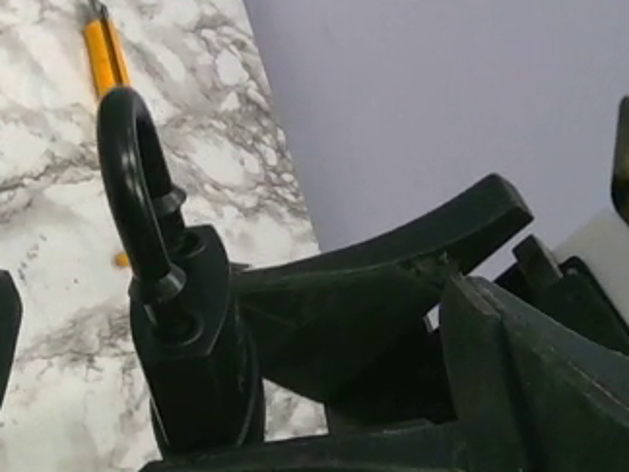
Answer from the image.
> The spot at x=461, y=447 and the spot at x=447, y=4: which of them is farther from the lens?
The spot at x=447, y=4.
> Along the viewing direction, how far away is the spot at x=150, y=72, in cm? Roughly is fine.
About 64cm.
> Determine whether the spot at x=387, y=181 is positioned at a distance of less than 40cm from the camera.
Nope.
> If I'm looking through this camera, how far away is the spot at x=385, y=127, in cm? Roughly is fine.
About 80cm.
